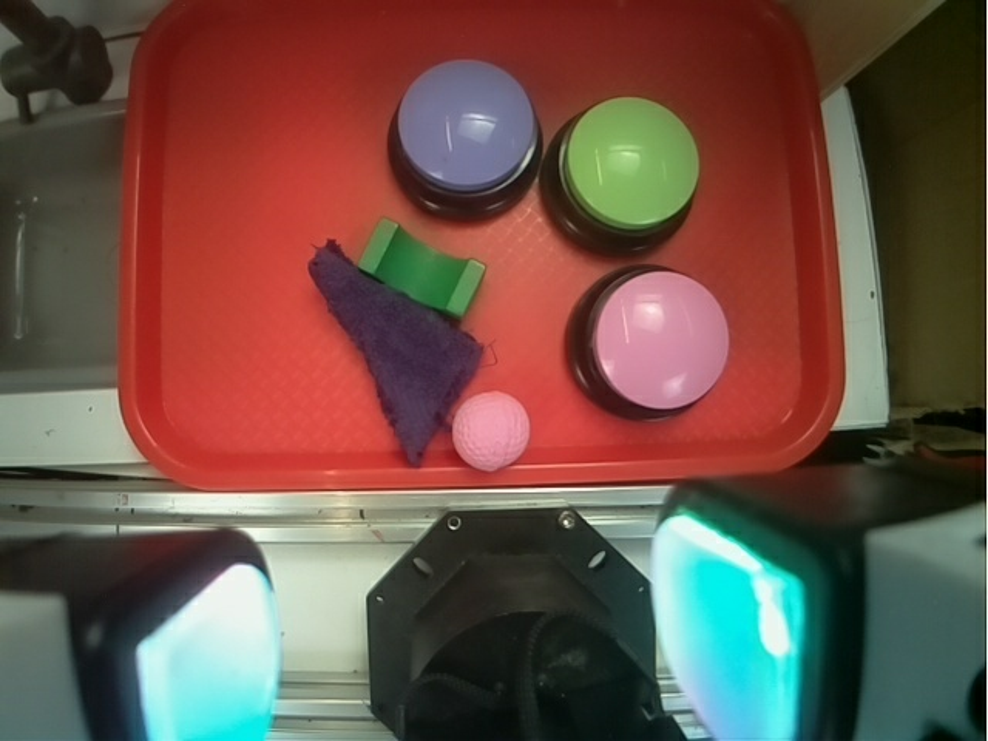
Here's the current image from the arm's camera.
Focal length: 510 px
**If you packed items into a bag while scanning the picture left to right, would the light green button seen at [627, 167] go in after the small green block seen at [420, 266]?**
Yes

**From the viewpoint of someone looking back toward the camera, is the small green block seen at [420, 266] left of the light green button seen at [627, 167]?**
No

**If a loop walks image rows from top to bottom, which of the pink button seen at [659, 341] or the light green button seen at [627, 167] does it hit last?**
The pink button

**Suppose the light green button seen at [627, 167] and the pink dimpled ball seen at [490, 431] traded containers that were each made to measure. Which would end up with spare room, the light green button seen at [627, 167] or the pink dimpled ball seen at [490, 431]?**
The pink dimpled ball

